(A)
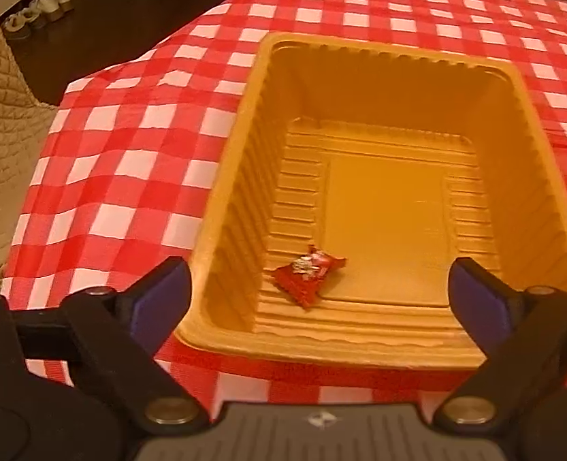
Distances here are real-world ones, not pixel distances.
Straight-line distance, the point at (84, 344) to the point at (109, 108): 37.9 centimetres.
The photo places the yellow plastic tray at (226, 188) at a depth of 27.6 centimetres.
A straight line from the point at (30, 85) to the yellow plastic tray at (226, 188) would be 177.8 centimetres long.
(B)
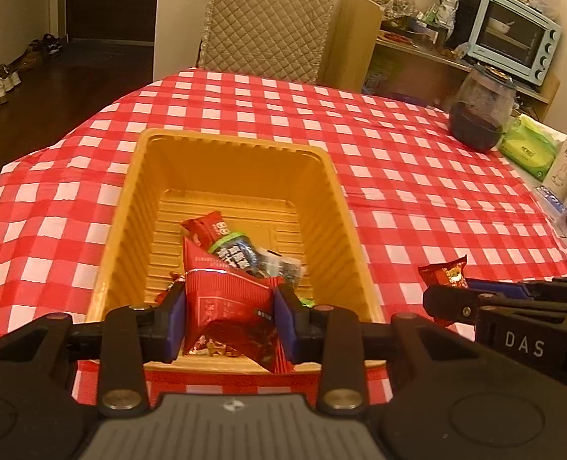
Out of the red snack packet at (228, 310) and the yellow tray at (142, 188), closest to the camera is the red snack packet.
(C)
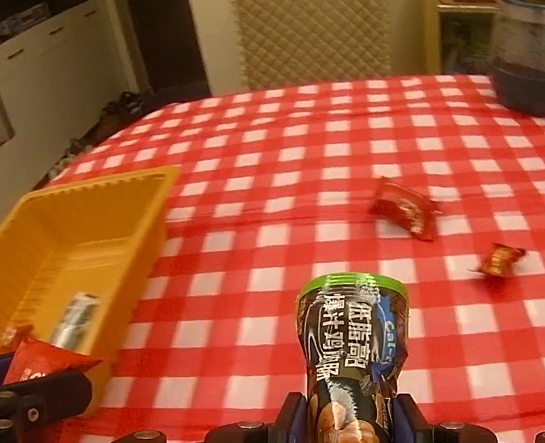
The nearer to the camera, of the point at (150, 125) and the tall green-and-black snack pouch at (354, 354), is the tall green-and-black snack pouch at (354, 354).
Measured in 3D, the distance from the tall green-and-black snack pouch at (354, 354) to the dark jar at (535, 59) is 54.1 centimetres.
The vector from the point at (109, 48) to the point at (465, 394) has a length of 334.9 centimetres.
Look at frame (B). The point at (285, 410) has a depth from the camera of 6.1 centimetres.
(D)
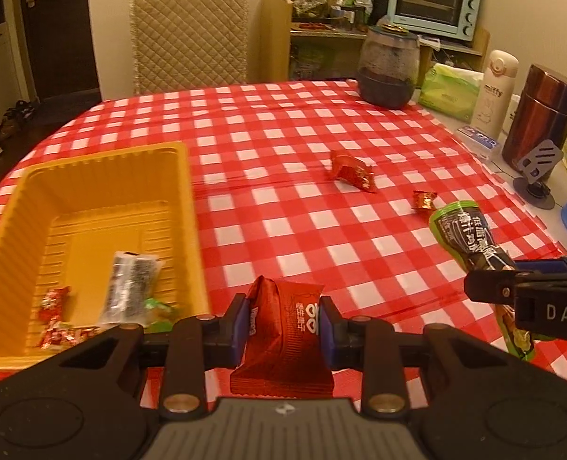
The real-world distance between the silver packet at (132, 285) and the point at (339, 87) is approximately 63.8 centimetres.
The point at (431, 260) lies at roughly 36.1 centimetres from the camera.
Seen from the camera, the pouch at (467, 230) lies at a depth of 20.2 centimetres.
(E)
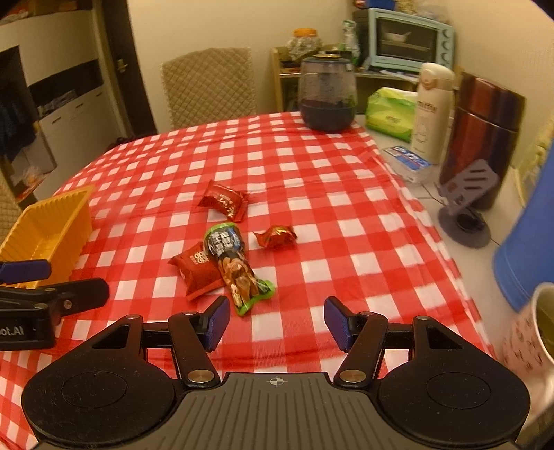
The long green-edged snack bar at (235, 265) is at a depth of 24.4 centimetres.
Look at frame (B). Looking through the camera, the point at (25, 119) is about 167.5 centimetres away.
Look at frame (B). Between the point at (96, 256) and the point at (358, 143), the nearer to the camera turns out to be the point at (96, 256).
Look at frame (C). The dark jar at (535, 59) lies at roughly 50.8 centimetres from the camera.
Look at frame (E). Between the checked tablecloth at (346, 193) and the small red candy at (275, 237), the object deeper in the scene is the checked tablecloth.
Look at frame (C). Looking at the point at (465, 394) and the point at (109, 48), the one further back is the point at (109, 48).
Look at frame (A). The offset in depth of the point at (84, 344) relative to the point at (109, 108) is -33.7 centimetres.
